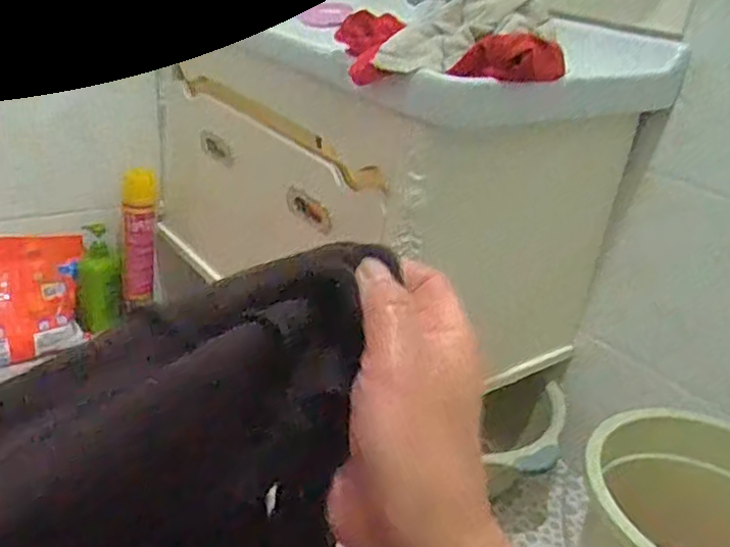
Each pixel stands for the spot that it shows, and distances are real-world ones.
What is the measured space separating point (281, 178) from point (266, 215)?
0.077m

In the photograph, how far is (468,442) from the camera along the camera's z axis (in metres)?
0.251

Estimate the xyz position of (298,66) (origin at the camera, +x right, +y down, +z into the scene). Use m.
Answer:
(-0.094, -0.291, 0.977)

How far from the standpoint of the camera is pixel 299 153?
1006 millimetres

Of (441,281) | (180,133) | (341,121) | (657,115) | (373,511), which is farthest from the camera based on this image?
(180,133)

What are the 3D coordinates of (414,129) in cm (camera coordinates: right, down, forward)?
(5.5, -16.3, 78.8)

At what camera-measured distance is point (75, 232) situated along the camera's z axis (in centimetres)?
134.5

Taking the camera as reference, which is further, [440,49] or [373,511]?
[440,49]

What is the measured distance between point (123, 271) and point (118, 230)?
8.5cm

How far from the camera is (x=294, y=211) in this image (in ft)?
3.395

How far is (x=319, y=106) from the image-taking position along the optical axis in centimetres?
95.3

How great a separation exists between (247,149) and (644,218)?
28.49 inches

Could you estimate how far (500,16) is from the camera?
0.795m

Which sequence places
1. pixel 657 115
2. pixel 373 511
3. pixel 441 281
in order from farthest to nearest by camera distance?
pixel 657 115, pixel 441 281, pixel 373 511

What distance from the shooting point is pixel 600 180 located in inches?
46.37

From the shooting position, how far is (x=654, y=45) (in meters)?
0.995

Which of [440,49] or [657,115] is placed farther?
[657,115]

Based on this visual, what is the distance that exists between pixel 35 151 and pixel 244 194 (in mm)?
452

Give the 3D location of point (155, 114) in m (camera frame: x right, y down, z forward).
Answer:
(-0.410, -0.311, 1.351)

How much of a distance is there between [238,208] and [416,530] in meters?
0.972

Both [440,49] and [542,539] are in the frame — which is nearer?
[440,49]

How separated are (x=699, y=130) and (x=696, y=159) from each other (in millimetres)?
50

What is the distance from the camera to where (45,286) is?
1327 millimetres
